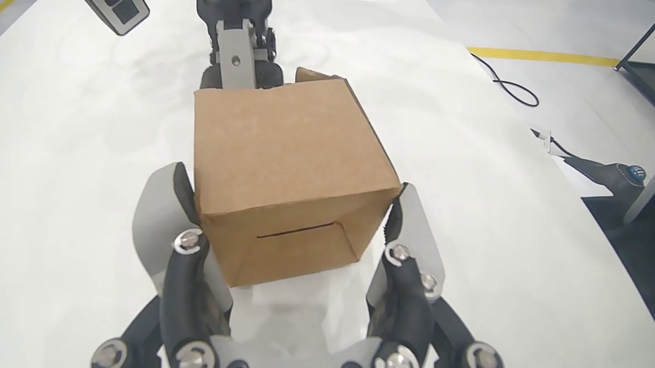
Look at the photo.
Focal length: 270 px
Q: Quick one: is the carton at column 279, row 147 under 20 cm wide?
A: yes
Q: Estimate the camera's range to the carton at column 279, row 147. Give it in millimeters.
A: approx. 114 mm
